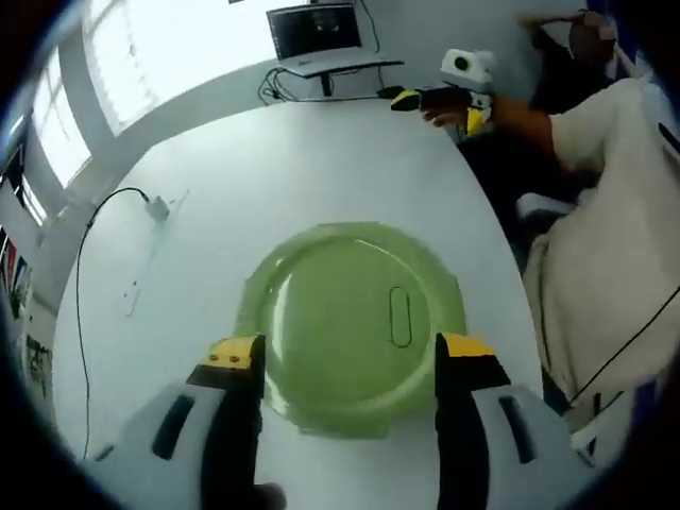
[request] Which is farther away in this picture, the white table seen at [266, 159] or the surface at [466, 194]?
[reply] the white table seen at [266, 159]
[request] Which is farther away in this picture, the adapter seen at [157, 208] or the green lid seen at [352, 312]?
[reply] the adapter
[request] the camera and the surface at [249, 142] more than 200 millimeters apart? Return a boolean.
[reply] true
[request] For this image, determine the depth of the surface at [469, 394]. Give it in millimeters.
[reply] 57 millimeters
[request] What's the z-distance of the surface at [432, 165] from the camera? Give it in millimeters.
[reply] 353 millimeters
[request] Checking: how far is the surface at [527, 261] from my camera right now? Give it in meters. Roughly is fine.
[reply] 0.36 meters
